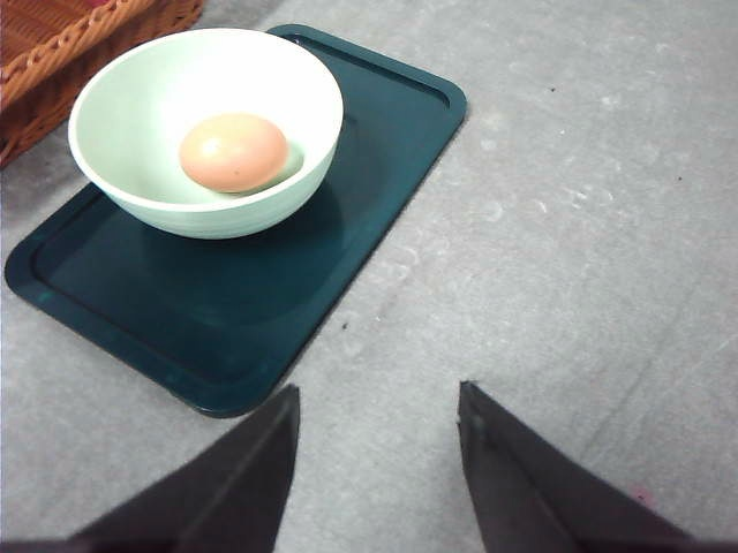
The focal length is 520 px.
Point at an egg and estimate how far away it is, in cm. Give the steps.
Position in the image: (232, 152)
Edge pixels: (179, 152), (287, 152)
Span in pixels = 287 - 179 = 108 px
Actual span: about 5.8 cm
Depth = focal length * actual span / span in pixels = 520 * 5.8 / 108 = 27.9 cm
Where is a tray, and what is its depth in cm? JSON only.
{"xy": [211, 317], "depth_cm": 26.9}
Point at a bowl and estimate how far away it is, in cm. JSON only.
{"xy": [134, 112], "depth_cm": 28.9}
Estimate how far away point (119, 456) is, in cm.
23.4
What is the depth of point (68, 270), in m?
0.281
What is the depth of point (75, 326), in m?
0.259
